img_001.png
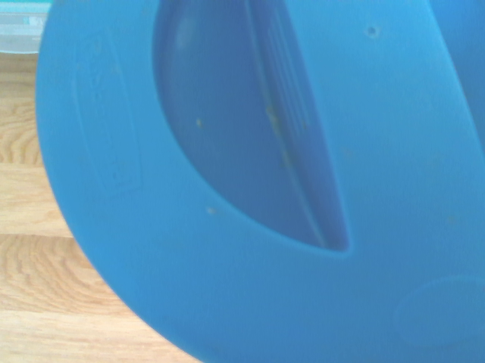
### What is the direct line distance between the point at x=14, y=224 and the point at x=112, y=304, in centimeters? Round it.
I get 9 cm.

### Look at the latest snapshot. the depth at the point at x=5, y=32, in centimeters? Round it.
Roughly 31 cm.

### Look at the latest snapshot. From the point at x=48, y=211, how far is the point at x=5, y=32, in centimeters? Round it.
Roughly 12 cm in a straight line.

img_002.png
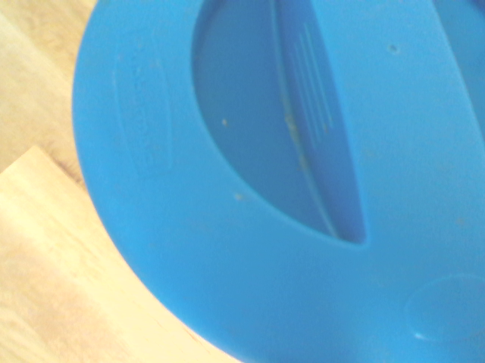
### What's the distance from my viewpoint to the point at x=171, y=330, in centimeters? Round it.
38 cm or so.

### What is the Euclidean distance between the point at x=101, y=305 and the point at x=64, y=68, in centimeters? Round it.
Roughly 19 cm.

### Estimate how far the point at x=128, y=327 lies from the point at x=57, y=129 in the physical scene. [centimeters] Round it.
Somewhere around 17 cm.

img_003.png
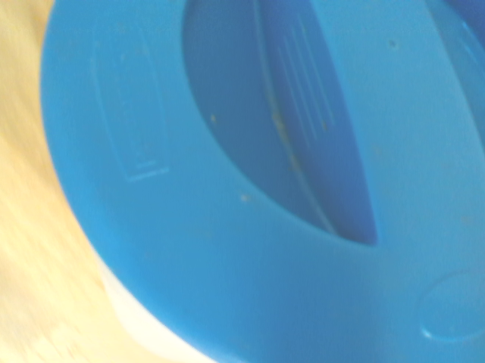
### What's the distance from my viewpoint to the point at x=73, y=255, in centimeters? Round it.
Close to 37 cm.

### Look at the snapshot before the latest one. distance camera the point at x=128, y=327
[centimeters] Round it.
I'd estimate 38 cm.

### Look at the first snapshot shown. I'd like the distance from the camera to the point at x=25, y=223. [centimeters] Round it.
It's roughly 32 cm from the lens.

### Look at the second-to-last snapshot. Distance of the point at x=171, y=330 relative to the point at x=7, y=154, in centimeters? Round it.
Somewhere around 19 cm.

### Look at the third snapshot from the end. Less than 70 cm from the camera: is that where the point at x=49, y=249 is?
yes

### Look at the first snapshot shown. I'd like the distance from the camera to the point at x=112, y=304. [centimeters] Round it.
31 cm from the camera.

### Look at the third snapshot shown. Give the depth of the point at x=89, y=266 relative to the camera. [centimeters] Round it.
Estimated at 37 cm.

